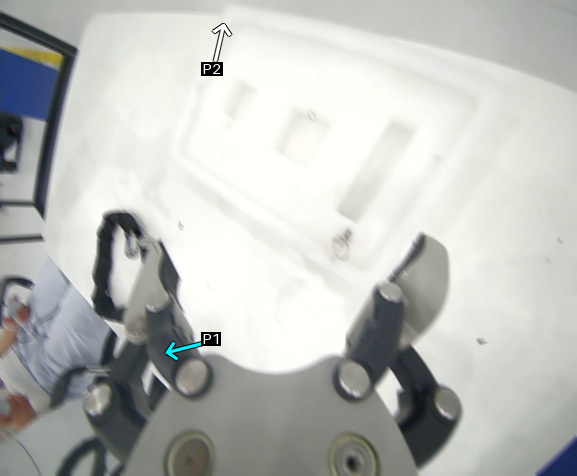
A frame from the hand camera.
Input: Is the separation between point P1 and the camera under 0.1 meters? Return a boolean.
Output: True
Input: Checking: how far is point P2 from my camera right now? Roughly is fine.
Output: Maybe 0.25 meters.
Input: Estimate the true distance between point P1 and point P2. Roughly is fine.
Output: Somewhere around 0.34 meters.
